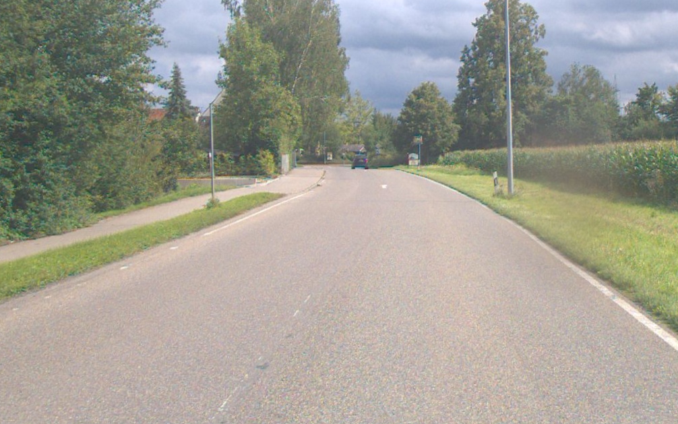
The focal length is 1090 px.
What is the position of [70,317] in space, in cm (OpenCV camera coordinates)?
(-255, 95, 1078)

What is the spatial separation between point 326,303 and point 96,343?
2565mm

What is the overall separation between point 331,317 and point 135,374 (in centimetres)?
281

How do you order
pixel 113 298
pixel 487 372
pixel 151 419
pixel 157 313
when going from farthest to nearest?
pixel 113 298, pixel 157 313, pixel 487 372, pixel 151 419

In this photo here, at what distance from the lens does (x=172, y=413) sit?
6634mm

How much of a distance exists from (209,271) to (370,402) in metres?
8.32

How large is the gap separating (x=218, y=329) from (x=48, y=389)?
2.47 metres

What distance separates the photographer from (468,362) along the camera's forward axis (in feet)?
25.9

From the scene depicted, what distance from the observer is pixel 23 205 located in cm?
2898

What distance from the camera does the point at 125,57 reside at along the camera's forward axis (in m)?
29.1

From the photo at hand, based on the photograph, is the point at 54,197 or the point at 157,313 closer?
the point at 157,313

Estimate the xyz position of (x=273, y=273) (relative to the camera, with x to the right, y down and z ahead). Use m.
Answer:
(-0.82, 0.75, 14.17)

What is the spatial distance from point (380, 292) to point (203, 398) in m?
5.25

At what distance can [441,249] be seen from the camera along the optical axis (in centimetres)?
1737

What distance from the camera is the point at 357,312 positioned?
34.6ft

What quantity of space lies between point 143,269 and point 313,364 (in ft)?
25.9

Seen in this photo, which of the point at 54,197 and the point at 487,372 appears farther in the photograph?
the point at 54,197

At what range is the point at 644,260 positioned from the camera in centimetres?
1400

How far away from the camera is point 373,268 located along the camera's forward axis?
14414 mm

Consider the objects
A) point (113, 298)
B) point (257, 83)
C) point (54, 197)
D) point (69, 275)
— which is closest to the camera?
point (113, 298)

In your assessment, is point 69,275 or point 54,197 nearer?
point 69,275

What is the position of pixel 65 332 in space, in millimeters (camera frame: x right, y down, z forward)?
(-2387, 1003, 9914)

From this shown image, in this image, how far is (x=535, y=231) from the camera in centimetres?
2140
